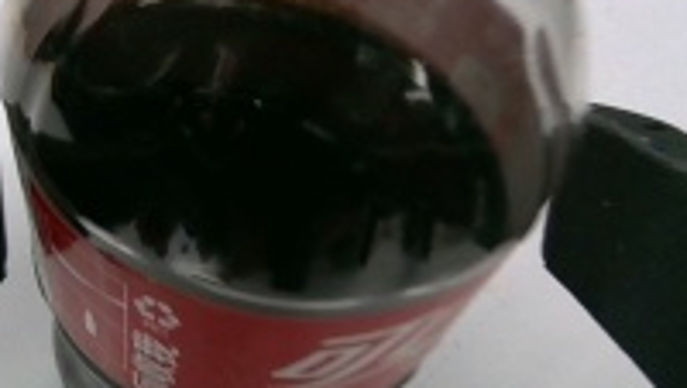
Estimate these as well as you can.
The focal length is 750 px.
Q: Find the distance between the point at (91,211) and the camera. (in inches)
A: 2.7 inches
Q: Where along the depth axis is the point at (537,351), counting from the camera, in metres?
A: 0.185 metres
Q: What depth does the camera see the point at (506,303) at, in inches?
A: 7.5 inches
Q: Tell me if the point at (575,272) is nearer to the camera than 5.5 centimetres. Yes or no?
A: No
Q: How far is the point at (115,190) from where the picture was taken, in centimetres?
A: 6.8 centimetres
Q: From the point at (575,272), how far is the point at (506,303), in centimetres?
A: 8.1 centimetres
